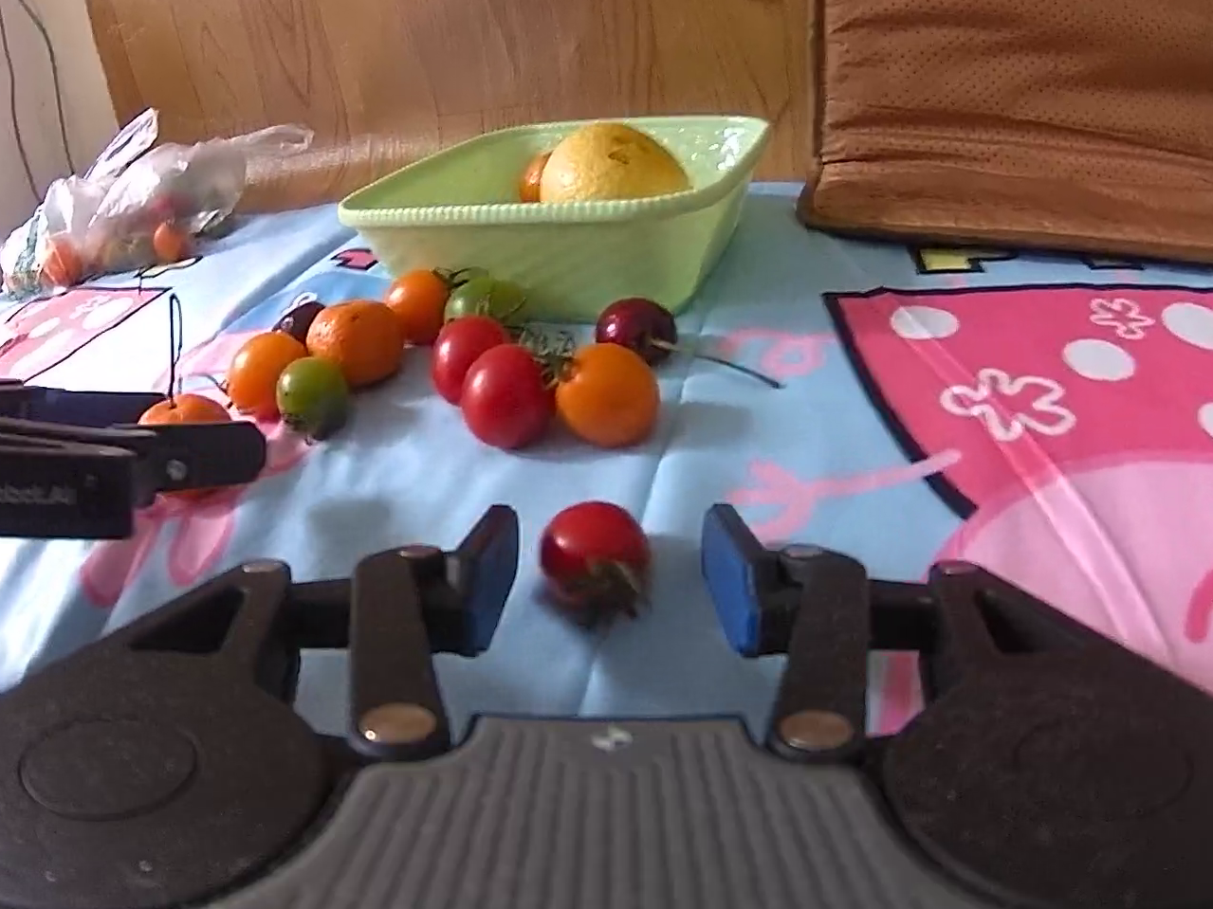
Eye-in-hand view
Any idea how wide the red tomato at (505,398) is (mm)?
About 26 millimetres, judging by the image.
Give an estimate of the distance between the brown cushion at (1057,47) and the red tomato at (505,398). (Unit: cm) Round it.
40 centimetres or so.
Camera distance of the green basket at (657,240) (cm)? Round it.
Depth: 24 centimetres.
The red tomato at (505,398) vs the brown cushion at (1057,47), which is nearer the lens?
I'd say the red tomato.
